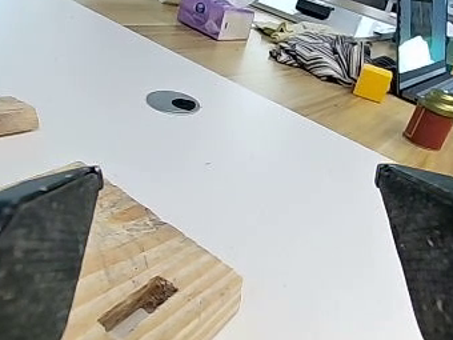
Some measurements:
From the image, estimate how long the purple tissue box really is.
Approximately 15.0 centimeters.
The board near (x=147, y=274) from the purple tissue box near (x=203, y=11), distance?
About 69.6 centimeters apart.
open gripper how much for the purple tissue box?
Maybe 6.7 centimeters.
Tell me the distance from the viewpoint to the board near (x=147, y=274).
20.5 centimeters, roughly.
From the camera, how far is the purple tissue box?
Around 80.1 centimeters.
